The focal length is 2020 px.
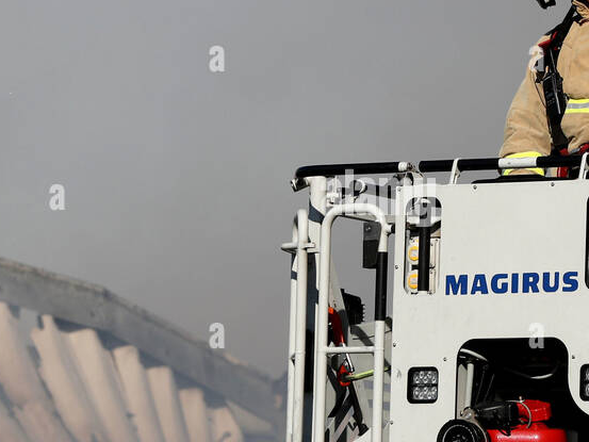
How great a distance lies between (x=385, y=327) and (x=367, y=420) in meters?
1.05

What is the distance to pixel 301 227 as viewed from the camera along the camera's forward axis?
35.1ft

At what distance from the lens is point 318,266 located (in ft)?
34.4

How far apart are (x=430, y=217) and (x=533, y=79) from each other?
197cm

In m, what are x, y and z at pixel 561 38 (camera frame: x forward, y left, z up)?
(11.67, -1.55, 1.05)

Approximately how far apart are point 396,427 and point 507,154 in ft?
7.35

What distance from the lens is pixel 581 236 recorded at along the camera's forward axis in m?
9.66

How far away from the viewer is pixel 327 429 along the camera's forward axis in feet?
34.6

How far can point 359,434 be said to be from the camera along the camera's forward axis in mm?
11003

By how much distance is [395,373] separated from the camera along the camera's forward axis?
32.9 feet

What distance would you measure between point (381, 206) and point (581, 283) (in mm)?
1271

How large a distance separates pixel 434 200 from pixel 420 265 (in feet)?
1.11

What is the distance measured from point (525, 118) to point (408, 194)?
5.65ft

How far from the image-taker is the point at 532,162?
10269 mm

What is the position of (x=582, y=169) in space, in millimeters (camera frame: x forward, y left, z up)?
(10009, -1427, 254)

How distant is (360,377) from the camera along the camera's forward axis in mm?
10805

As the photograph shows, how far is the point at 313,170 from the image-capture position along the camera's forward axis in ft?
35.6

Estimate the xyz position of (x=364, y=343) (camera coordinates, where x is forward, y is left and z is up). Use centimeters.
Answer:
(1128, -39, -68)
